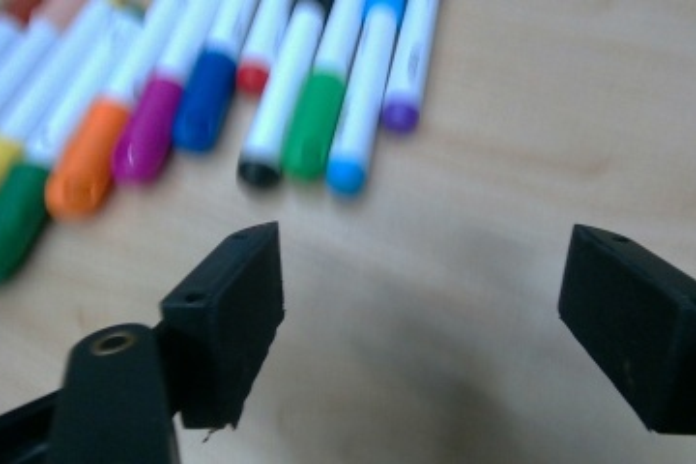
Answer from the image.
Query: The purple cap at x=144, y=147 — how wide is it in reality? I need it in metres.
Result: 0.015
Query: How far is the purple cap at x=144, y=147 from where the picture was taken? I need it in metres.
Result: 0.152
